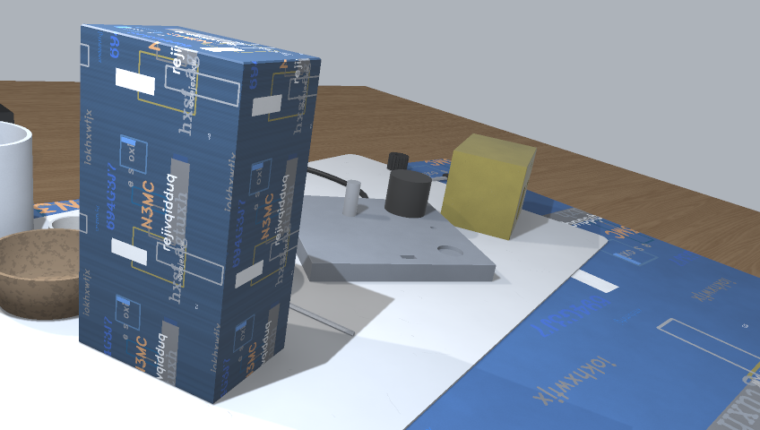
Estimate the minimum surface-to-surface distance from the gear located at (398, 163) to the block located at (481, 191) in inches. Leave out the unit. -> 4
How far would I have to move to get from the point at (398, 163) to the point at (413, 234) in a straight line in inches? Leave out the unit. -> 10
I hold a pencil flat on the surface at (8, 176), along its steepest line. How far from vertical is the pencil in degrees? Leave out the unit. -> 0
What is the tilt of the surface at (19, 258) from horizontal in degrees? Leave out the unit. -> 75
